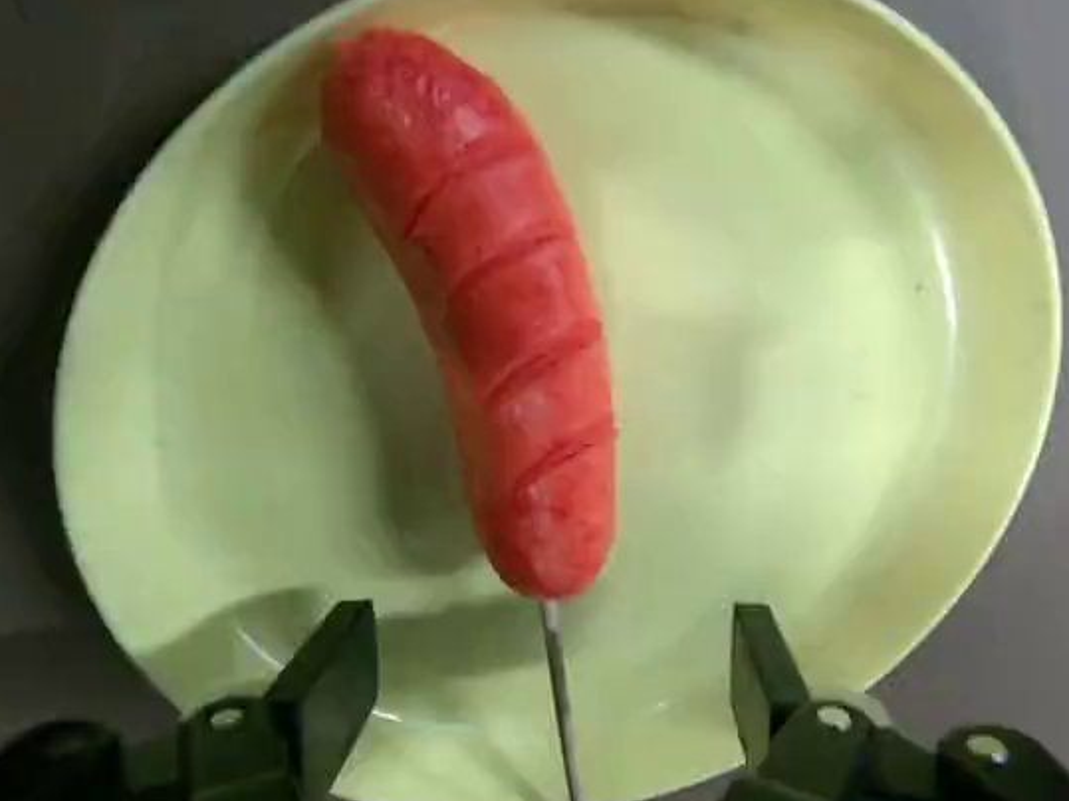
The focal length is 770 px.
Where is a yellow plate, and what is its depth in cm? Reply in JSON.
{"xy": [792, 332], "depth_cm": 16.0}
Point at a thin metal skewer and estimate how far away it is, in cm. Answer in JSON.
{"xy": [560, 710], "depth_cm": 16.2}
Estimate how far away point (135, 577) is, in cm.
14.4
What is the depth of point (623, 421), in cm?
16.2
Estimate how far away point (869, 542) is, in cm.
18.7
